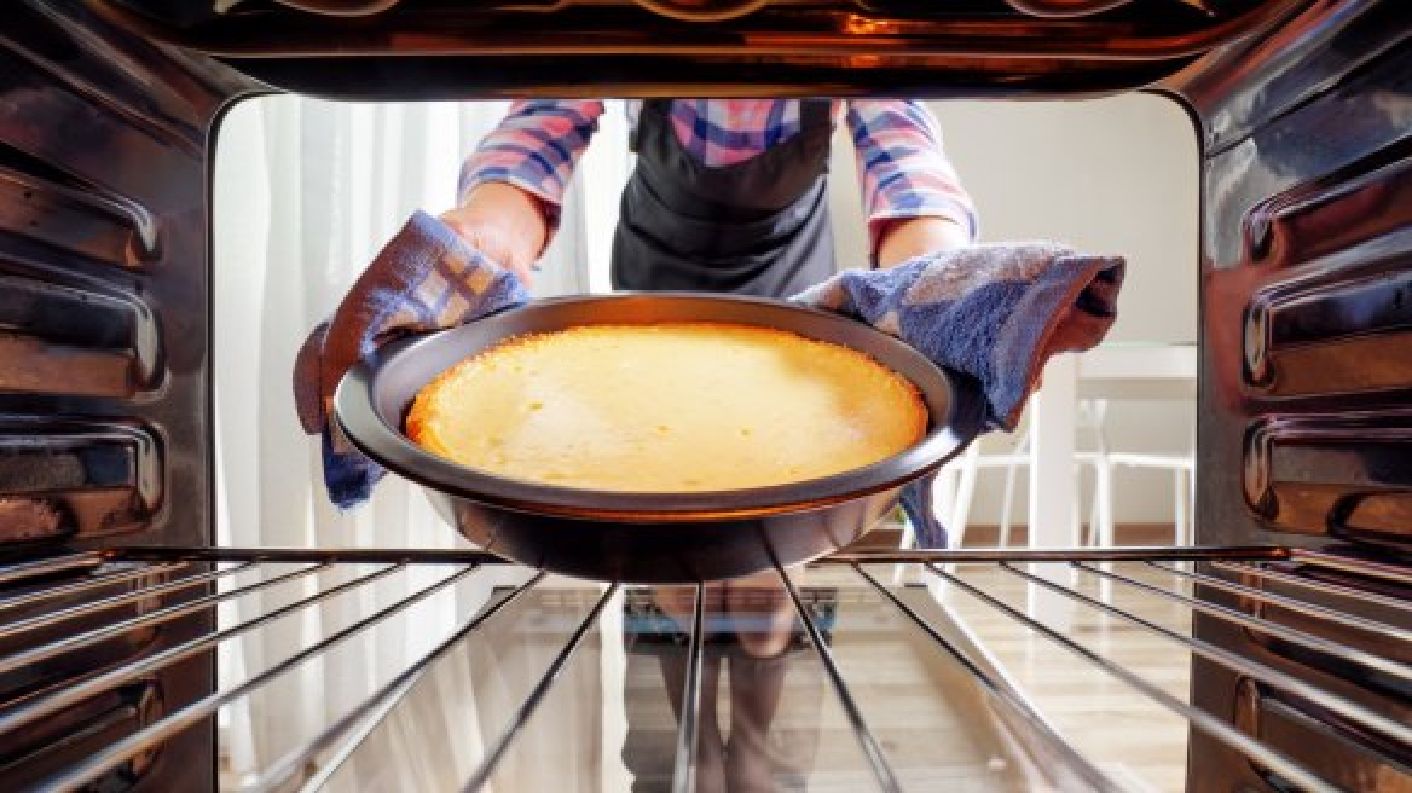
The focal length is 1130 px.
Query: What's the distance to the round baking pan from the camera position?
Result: 38.8 cm.
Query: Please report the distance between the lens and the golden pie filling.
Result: 52.4 cm.
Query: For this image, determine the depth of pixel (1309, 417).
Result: 50.5 cm.
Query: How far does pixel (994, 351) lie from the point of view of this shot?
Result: 50.1 cm.
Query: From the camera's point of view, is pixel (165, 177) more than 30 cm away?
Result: Yes.
